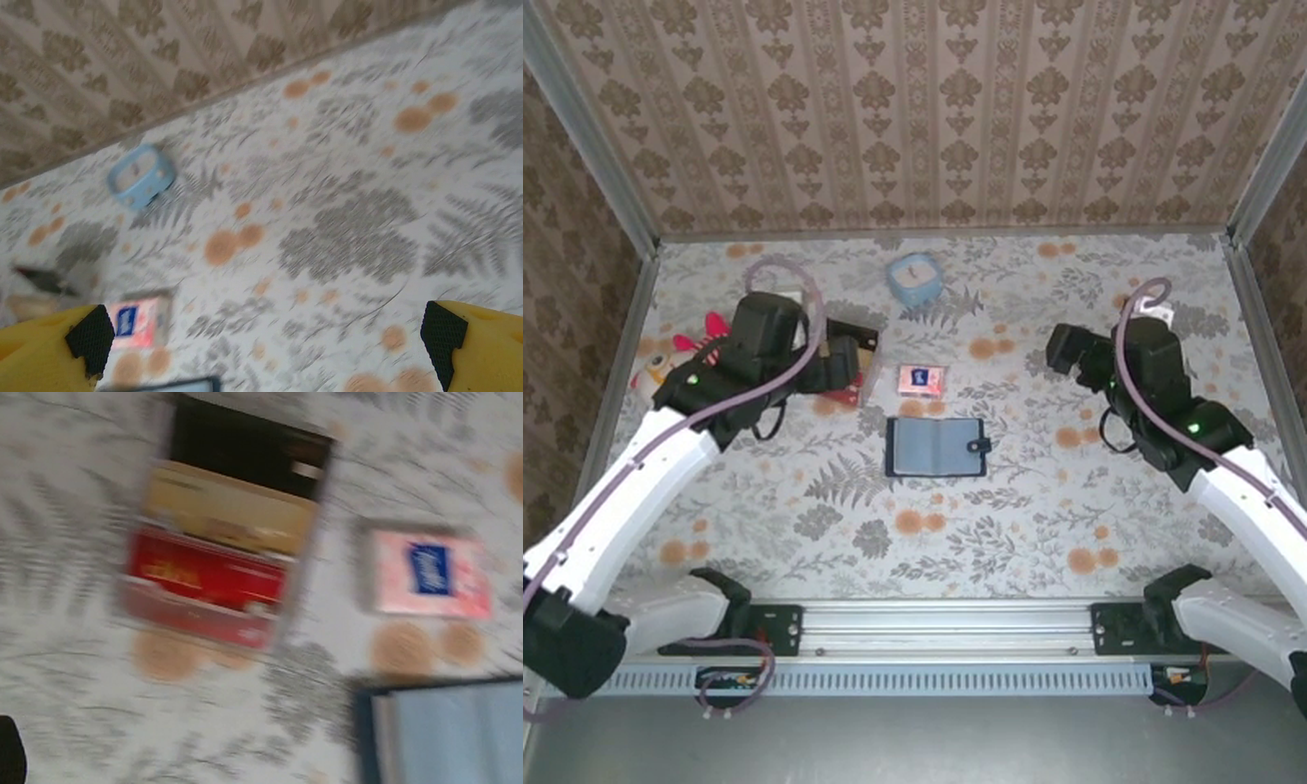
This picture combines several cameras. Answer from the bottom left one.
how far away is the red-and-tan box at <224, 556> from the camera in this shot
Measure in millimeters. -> Estimated at 290 millimeters.
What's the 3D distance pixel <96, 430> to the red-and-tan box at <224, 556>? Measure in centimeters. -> About 14.0 centimeters.
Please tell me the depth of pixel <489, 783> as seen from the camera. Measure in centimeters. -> That's 31.9 centimeters.
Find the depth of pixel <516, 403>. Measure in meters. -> I'd estimate 0.406 meters.
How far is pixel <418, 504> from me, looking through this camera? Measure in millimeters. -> That's 371 millimeters.
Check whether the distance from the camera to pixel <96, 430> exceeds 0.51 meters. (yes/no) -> no
